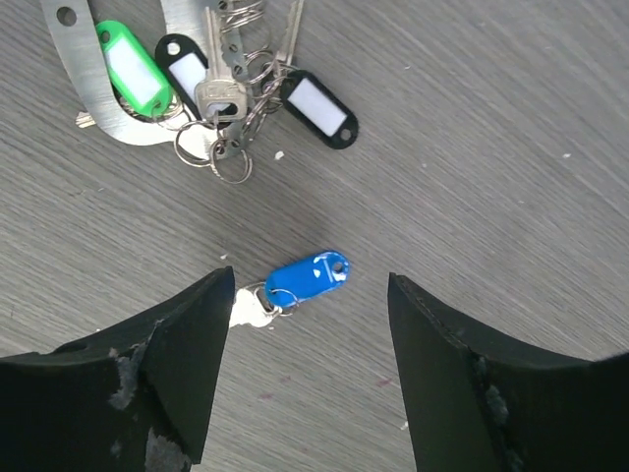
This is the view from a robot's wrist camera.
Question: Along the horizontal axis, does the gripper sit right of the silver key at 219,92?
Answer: yep

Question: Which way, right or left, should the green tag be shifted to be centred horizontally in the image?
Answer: right

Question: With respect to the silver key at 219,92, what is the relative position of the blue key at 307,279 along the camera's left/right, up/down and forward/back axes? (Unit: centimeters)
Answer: 4.3 cm right, 9.5 cm down, 2.2 cm forward

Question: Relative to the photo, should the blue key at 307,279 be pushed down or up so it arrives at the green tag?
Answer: up

